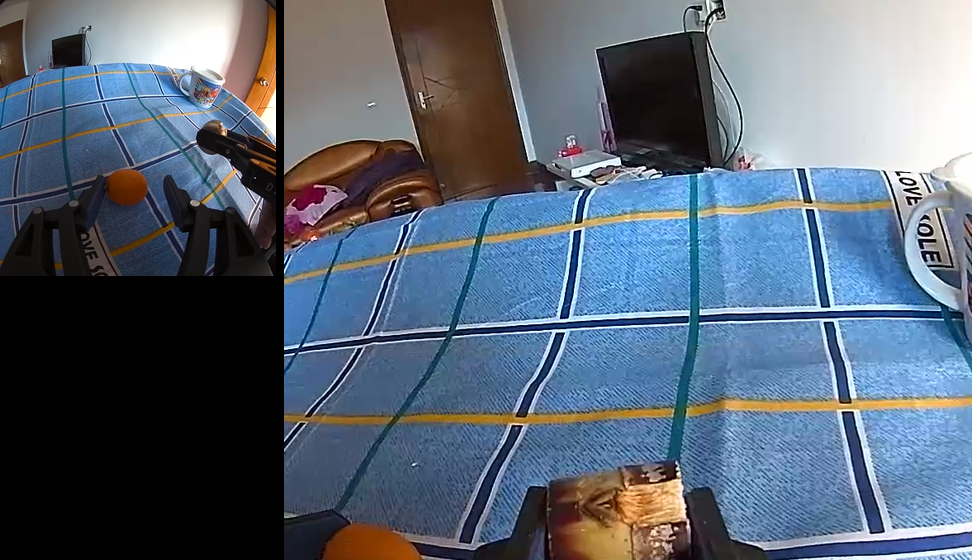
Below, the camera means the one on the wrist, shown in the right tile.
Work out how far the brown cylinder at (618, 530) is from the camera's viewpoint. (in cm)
Relative to the camera, the brown cylinder at (618, 530) sits at a depth of 9.4 cm.

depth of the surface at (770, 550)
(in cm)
Relative to the camera, the surface at (770, 550) sits at a depth of 14.8 cm.

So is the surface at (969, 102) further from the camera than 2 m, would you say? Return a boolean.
False

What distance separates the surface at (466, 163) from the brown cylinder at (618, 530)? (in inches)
The estimated distance from the brown cylinder at (618, 530) to the surface at (466, 163) is 178.7 in.

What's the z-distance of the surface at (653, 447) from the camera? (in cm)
In camera coordinates, the surface at (653, 447) has a depth of 20.7 cm.

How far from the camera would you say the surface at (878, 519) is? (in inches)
The estimated depth of the surface at (878, 519) from the camera is 5.9 in.

